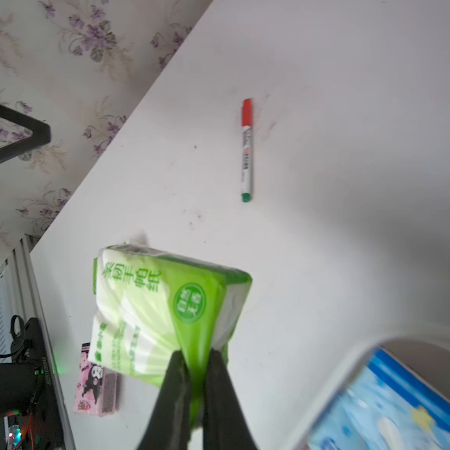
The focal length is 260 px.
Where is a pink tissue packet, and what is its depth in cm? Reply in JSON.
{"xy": [97, 378], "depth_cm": 29.8}
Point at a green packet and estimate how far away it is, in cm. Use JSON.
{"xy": [169, 301], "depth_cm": 9.3}
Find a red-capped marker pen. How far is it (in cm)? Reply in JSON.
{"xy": [246, 103], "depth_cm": 34.6}
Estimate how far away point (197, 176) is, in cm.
35.7
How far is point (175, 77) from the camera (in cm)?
46.6
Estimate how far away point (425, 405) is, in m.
0.13
